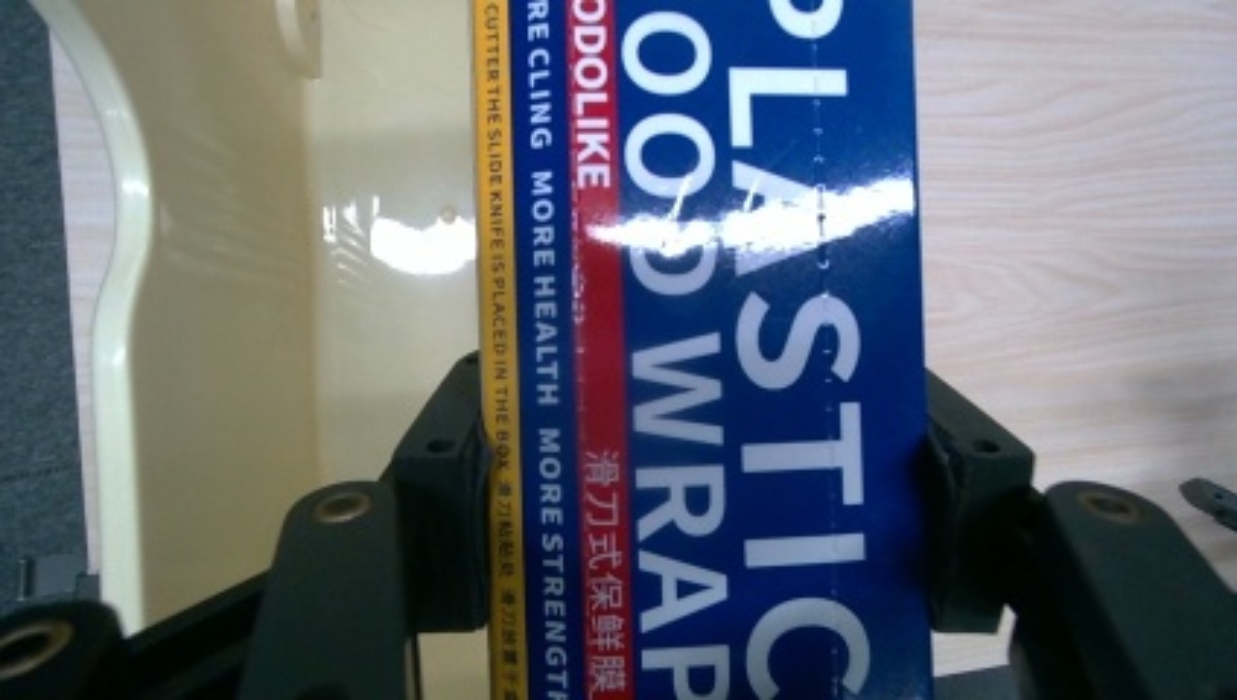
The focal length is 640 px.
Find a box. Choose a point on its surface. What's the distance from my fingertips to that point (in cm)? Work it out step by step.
Where the fingertips would meet: pixel (673, 392), depth ~ 11.4 cm
Box: pixel (698, 214), depth ~ 7.9 cm
Ahead = object depth - fingertip depth = 7.9 - 11.4 = -3.5 cm
Right of the fingertips ~ 0.0 cm
Down from the fingertips ~ -2.4 cm
Total distance = sqrt(ahead**2 + right**2 + down**2) = sqrt((-3.5)**2 + 0.0**2 + (-2.4)**2) = 4.2 cm
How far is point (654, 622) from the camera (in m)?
0.078
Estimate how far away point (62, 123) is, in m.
0.305
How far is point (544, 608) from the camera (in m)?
0.078
